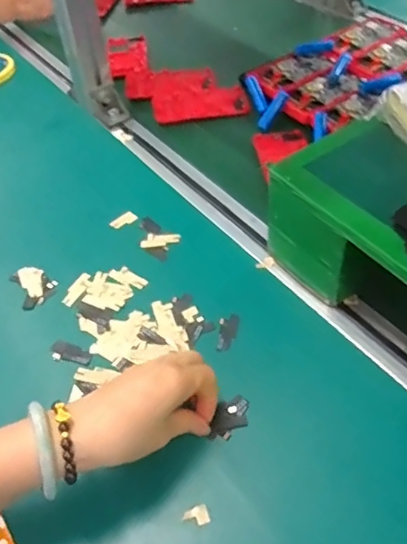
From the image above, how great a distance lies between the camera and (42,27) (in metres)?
0.966

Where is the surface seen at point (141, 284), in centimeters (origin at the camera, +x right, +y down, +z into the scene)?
(-6.0, 1.2, 52.1)

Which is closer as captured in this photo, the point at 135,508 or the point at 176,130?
the point at 135,508

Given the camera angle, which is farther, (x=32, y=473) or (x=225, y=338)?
(x=225, y=338)

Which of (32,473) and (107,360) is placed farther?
(107,360)

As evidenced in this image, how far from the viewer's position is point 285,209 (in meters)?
0.460

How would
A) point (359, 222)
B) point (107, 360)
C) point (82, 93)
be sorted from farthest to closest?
point (82, 93) → point (107, 360) → point (359, 222)

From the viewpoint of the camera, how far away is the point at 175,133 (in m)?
0.709

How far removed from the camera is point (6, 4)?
0.874m

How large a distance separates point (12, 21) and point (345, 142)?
0.674 meters

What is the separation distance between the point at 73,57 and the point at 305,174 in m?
0.377

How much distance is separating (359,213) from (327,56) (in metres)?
0.425

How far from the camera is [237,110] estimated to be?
2.313 feet

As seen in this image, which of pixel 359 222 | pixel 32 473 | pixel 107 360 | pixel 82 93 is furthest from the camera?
pixel 82 93

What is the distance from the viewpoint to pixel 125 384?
0.363 m

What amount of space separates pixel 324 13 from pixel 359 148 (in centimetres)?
53.6

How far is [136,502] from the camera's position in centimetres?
42.4

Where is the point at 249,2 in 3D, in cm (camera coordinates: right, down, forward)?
(7.8, -45.6, 93.0)

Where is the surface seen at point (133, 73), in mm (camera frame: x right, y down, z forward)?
(-98, -277, 762)

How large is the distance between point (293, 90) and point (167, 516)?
512 mm

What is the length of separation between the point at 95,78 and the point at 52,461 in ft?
1.657

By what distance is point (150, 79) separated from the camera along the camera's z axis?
75.8cm

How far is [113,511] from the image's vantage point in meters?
0.418
